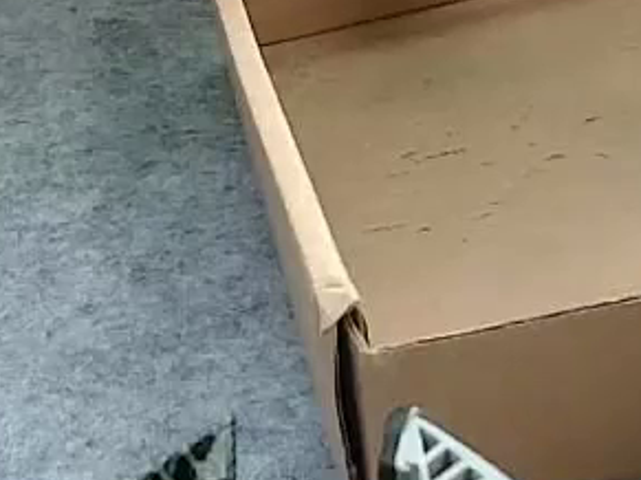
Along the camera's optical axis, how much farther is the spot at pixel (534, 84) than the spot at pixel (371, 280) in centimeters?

5.3 centimetres

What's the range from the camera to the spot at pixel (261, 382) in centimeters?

22.9 centimetres

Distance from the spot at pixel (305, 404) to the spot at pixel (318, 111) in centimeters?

11.6 centimetres

